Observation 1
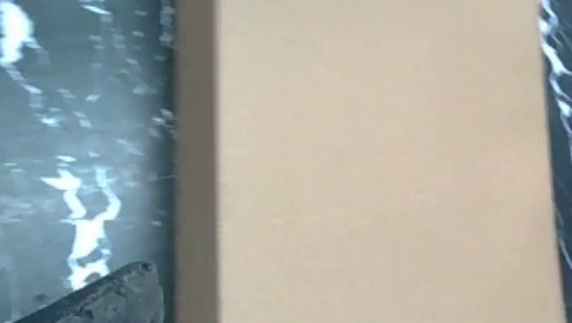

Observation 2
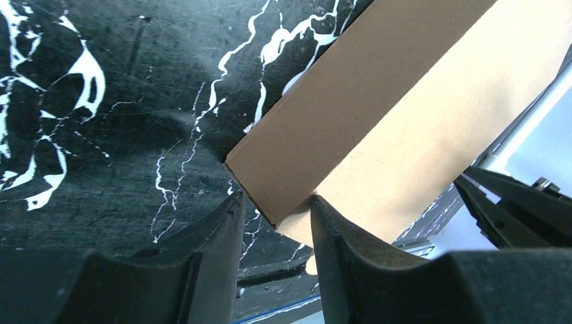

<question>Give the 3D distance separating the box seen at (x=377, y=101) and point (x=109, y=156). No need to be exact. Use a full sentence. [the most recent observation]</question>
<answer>The vector from the box seen at (x=377, y=101) to point (x=109, y=156) has a length of 0.13 meters.</answer>
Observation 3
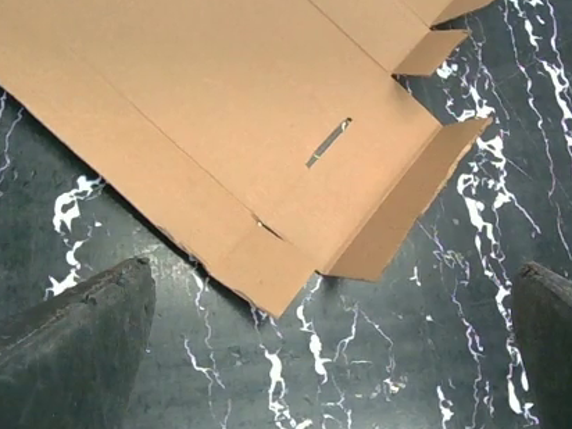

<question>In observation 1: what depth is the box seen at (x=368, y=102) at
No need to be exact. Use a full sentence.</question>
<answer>The range from the camera to the box seen at (x=368, y=102) is 0.33 meters.</answer>
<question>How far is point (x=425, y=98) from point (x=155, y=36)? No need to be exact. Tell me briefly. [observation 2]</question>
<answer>distance from point (x=425, y=98) to point (x=155, y=36) is roughly 0.13 meters</answer>
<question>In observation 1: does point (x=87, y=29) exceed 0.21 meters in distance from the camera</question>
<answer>Yep</answer>
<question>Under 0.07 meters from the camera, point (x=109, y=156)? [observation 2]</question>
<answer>Nope</answer>
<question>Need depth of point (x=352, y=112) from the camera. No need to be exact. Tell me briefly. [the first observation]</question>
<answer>The depth at point (x=352, y=112) is 0.33 meters.</answer>
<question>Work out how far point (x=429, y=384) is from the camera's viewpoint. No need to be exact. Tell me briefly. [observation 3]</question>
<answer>The depth of point (x=429, y=384) is 0.46 meters.</answer>
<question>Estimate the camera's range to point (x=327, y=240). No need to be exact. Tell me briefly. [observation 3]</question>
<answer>Measured from the camera, point (x=327, y=240) is 0.47 meters away.</answer>
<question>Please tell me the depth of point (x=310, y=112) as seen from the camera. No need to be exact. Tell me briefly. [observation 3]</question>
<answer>In camera coordinates, point (x=310, y=112) has a depth of 0.49 meters.</answer>
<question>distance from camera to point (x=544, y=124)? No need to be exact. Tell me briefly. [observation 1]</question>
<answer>The distance from the camera to point (x=544, y=124) is 0.37 meters.</answer>
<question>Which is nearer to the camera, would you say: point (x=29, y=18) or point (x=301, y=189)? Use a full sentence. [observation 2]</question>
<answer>Checking point (x=29, y=18) against point (x=301, y=189), the one with less depth is point (x=29, y=18).</answer>
